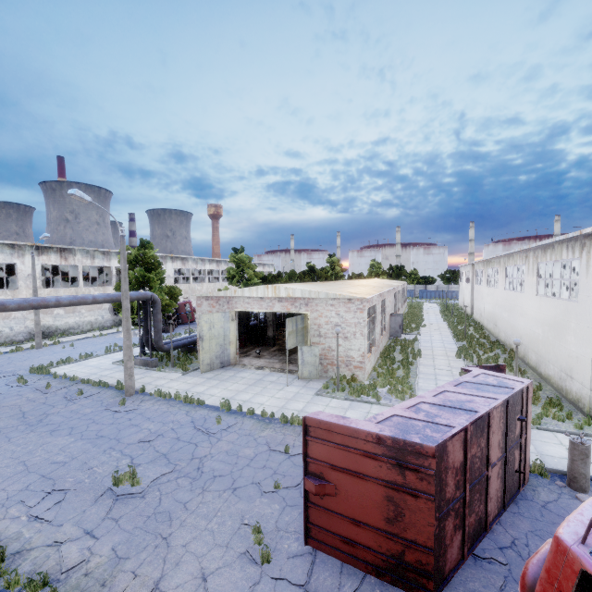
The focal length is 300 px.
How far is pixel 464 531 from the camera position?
20.8 ft

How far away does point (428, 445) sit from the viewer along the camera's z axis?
5441 millimetres

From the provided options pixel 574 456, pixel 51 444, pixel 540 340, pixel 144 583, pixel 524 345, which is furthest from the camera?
pixel 524 345

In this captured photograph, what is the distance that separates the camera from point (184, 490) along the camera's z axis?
8758 millimetres

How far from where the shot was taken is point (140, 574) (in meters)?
6.28

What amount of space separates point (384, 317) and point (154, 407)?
20111 mm

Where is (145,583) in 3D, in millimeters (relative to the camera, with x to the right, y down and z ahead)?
(-3061, 5848, 6027)

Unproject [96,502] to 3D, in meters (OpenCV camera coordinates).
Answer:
(-5.61, 5.82, 8.34)

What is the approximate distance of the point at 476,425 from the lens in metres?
6.56

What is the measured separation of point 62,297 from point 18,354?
15.5 metres

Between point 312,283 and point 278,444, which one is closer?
point 278,444

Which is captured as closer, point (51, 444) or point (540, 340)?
point (51, 444)

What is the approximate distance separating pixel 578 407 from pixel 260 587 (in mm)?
15586

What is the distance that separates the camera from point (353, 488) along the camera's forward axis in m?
6.23

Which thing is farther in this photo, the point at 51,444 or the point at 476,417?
the point at 51,444

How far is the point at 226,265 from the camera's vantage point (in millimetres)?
60281

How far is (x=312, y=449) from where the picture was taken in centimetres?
666

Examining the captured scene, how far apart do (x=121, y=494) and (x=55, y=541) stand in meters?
1.62

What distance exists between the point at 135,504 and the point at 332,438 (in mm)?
6199

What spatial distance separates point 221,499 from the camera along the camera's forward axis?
8375 millimetres

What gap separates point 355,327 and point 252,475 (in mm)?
10354

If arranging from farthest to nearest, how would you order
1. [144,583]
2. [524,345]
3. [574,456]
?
1. [524,345]
2. [574,456]
3. [144,583]

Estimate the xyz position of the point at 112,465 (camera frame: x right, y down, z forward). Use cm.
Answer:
(-619, 573, 998)
